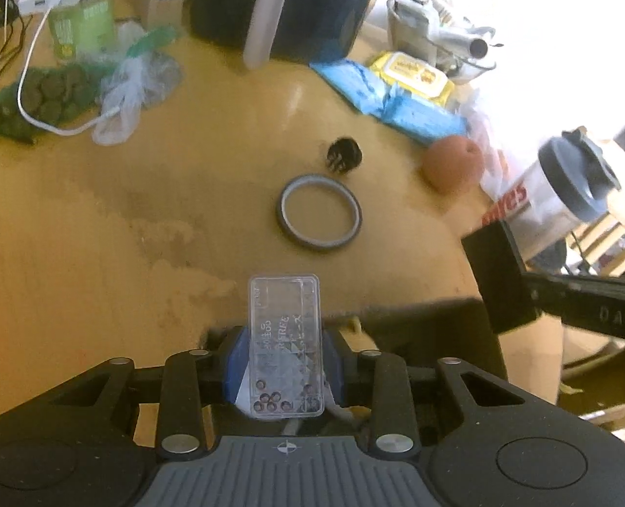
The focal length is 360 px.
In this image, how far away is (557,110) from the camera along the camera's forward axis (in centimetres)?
49.9

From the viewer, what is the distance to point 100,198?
29.9 cm

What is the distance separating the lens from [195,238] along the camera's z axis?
0.313 meters

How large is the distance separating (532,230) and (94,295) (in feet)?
1.351

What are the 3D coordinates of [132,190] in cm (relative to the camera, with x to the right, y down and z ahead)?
(-17.2, -6.1, 31.4)

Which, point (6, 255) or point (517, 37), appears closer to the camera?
point (6, 255)

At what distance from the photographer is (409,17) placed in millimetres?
457

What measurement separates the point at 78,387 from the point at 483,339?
0.294 m

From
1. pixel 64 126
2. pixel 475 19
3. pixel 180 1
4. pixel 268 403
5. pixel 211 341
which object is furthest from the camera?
pixel 475 19

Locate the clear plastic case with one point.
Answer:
(284, 343)

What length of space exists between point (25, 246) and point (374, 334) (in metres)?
0.325

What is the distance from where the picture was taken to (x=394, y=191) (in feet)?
1.358

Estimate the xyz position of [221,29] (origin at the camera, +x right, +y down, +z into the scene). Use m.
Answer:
(-0.123, -0.318, 0.430)

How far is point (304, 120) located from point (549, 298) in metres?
0.351

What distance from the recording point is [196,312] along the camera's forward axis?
0.283 meters

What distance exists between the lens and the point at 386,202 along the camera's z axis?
402 millimetres

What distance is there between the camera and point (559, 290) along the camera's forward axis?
0.153 metres

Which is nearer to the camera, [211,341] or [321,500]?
[321,500]
